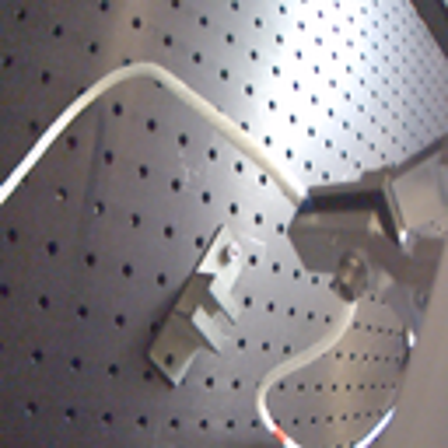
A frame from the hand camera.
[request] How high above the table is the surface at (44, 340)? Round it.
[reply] 0 inches
